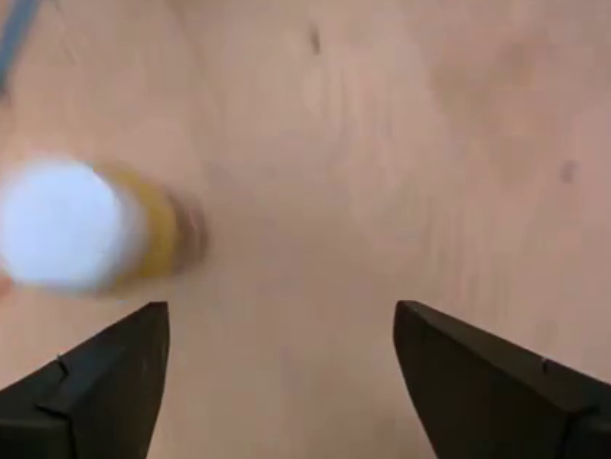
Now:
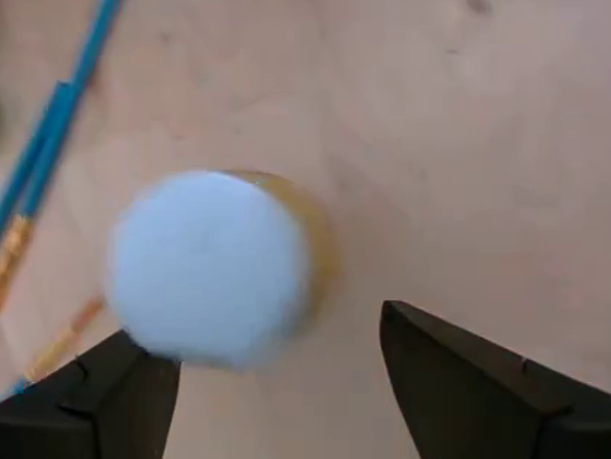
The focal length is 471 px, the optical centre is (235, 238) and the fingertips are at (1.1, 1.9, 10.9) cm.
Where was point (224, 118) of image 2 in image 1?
[116, 124]
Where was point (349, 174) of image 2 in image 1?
[218, 175]
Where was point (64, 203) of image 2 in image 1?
out of view
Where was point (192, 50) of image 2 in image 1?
[90, 62]
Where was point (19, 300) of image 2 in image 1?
out of view
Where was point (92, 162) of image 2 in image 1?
[1, 161]
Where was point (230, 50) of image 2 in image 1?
[123, 63]
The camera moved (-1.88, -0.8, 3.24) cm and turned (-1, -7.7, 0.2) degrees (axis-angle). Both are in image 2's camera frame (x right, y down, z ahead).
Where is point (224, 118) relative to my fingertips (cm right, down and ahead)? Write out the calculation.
Same point in image 1: (116, 124)
Lens distortion: small
Without the rotation = (116, 124) rotated by (1, 7.7, -0.2) degrees = (181, 118)
Disparity in x = 181 − 224 = -43 px
Pixels from centre = 181 − 235 = -54 px
Depth = (focal length × move right − pixels from centre × move ahead) ÷ disparity = (471 × (-1.88) − (-54) × 3.24) ÷ (-43) = (-885.48 − (-174.96)) ÷ (-43) = -710.52 ÷ (-43) = 16.5 cm
Right of the camera = (x − centre x) × depth ÷ focal length = (224 − 235) × 16.5 ÷ 471 = -0.4 cm
Down from the camera = (y − centre y) × depth ÷ focal length = (118 − 238) × 16.5 ÷ 471 = -4.2 cm
From the fingertips = (right, down, depth) − fingertips = (-0.4, -4.2, 16.5) − (1.1, 1.9, 10.9) = (-1.5, -6.1, 5.6) cm
If I closed now, would that point be between the fingertips? no
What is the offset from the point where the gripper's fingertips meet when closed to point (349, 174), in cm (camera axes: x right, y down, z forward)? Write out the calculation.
Same point in image 1: (218, 175)
Lens distortion: small
Without the rotation = (218, 175) rotated by (1, 7.7, -0.2) degrees = (281, 166)
Disparity in x = 281 − 349 = -68 px
Pixels from centre = 281 − 235 = 46 px
Depth = (focal length × move right − pixels from centre × move ahead) ÷ disparity = (471 × (-1.88) − 46 × 3.24) ÷ (-68) = (-885.48 − 149.04) ÷ (-68) = -1034.52 ÷ (-68) = 15.2 cm
Right of the camera = (x − centre x) × depth ÷ focal length = (349 − 235) × 15.2 ÷ 471 = 3.7 cm
Down from the camera = (y − centre y) × depth ÷ focal length = (174 − 238) × 15.2 ÷ 471 = -2.1 cm
From the fingertips = (right, down, depth) − fingertips = (3.7, -2.1, 15.2) − (1.1, 1.9, 10.9) = (2.6, -4.0, 4.3) cm
If I closed now, would that point be between the fingertips? no
